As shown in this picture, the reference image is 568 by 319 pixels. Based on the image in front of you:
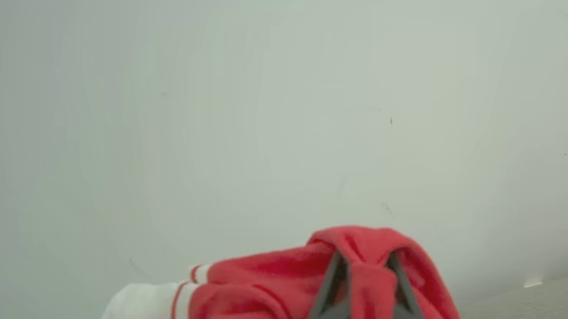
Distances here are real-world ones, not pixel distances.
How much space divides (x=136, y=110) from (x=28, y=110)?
4.38 inches

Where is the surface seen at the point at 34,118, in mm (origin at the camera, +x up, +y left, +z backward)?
(44, 283, -499)

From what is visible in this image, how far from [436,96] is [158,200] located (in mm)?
499

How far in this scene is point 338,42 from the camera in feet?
1.990

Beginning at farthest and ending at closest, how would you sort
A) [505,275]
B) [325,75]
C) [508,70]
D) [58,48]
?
[505,275]
[508,70]
[325,75]
[58,48]

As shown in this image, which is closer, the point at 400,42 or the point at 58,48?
the point at 58,48

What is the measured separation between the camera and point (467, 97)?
71.6cm

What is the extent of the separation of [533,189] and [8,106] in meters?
0.996

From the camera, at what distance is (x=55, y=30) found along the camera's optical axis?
49.1 centimetres

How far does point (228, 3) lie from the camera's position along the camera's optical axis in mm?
545

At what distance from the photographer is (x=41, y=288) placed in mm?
533

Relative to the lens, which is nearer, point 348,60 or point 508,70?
point 348,60

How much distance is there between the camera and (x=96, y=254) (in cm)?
54.9

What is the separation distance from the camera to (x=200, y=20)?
1.766ft

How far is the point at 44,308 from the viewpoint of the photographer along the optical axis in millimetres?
538

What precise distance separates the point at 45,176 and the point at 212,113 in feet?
0.704

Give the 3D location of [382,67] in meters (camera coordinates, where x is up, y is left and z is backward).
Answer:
(0.151, -0.162, -0.640)

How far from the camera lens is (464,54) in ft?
2.270

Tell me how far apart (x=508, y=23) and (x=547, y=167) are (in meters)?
0.376

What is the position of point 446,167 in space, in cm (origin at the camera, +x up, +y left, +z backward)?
(-1.1, -32.4, -73.5)

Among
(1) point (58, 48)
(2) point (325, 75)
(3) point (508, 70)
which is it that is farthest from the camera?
(3) point (508, 70)

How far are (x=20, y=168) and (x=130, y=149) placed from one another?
12.0cm

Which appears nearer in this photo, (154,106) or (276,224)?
(154,106)
